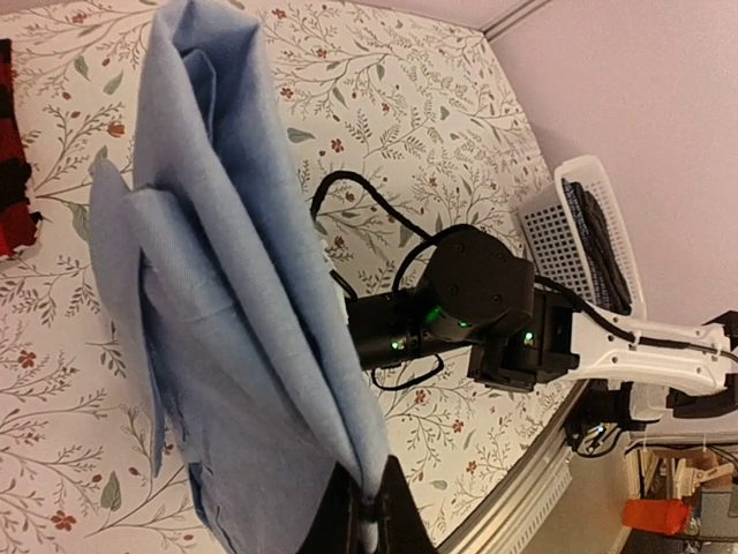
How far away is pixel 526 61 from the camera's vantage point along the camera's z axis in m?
0.712

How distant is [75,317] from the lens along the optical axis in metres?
0.239

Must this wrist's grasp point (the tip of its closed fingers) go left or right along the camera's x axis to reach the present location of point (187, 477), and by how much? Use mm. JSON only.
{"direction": "left", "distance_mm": 141}

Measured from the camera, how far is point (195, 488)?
0.824ft

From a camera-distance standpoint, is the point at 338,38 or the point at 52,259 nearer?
the point at 52,259

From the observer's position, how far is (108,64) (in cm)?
27.9

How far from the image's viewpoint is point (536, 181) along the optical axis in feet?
2.186

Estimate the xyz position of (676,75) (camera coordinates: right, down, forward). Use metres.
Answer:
(0.565, -0.355, 0.496)

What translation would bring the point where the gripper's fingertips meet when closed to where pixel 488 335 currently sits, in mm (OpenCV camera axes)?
(83, -9, 163)

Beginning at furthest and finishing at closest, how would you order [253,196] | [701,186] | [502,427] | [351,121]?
[701,186], [502,427], [351,121], [253,196]

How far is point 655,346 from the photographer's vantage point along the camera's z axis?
262mm

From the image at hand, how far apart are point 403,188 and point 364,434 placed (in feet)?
1.332

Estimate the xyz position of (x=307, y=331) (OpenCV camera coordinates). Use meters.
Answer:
(-0.012, 0.012, 0.079)

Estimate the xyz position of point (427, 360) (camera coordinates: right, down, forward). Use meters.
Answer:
(0.069, 0.099, 0.425)

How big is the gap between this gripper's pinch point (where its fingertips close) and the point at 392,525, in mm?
32

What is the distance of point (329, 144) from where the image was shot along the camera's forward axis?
0.407m

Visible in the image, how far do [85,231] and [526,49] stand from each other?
33.22 inches

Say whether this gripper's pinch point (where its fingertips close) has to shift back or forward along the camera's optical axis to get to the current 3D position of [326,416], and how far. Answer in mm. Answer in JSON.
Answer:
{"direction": "back", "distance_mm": 19}

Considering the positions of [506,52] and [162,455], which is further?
[506,52]

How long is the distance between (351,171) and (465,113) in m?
0.273

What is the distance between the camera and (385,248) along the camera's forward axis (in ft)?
1.389

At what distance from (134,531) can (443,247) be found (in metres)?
0.312

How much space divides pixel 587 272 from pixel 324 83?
42.8 centimetres

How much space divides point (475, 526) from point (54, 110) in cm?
64.6

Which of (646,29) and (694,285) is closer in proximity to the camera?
(646,29)

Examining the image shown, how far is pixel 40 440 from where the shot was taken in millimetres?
202

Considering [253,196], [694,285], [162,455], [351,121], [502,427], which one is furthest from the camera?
[694,285]
